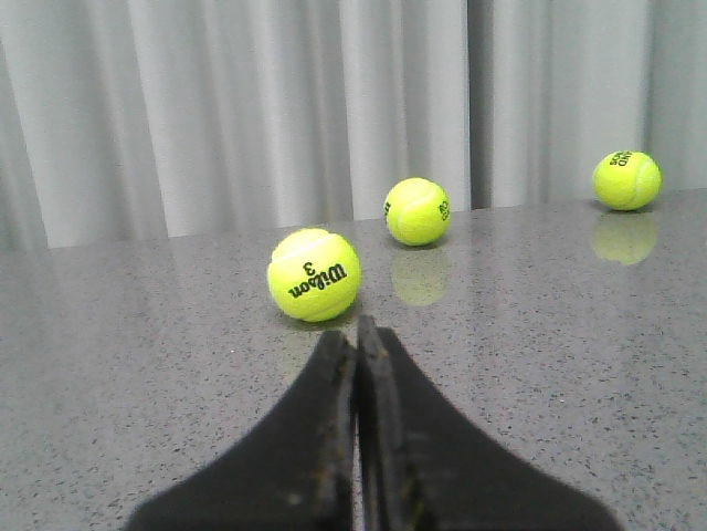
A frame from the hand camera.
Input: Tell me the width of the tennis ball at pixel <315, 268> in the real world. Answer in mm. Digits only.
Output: 63
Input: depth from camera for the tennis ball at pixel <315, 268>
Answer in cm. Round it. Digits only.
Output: 36
